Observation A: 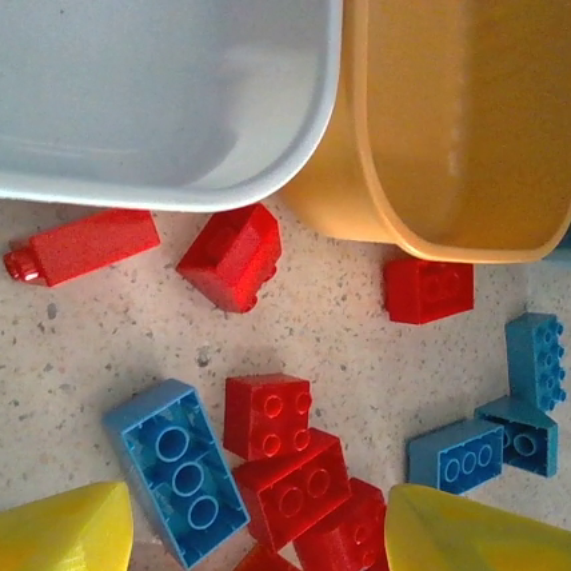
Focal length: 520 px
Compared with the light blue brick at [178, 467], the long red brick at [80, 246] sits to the left in the photo.
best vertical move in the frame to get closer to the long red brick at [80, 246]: up
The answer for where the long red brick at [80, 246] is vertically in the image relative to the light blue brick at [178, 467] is up.
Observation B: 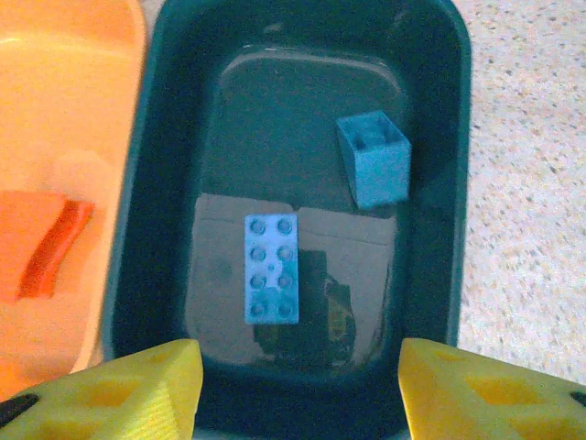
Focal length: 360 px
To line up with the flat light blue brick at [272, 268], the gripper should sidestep left.
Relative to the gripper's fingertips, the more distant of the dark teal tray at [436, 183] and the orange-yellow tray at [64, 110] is the orange-yellow tray.
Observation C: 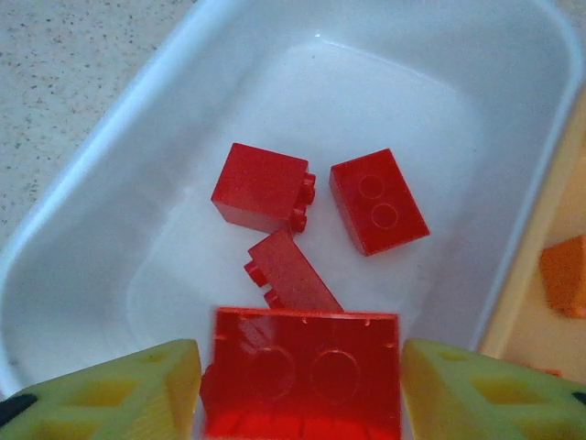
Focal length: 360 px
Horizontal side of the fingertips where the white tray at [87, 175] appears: left
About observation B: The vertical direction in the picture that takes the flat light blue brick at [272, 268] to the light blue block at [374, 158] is up.
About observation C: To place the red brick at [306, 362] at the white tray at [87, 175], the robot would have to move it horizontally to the left in the image.
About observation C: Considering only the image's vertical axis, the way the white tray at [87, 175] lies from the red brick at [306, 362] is up.
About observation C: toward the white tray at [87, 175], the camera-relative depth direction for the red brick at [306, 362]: farther
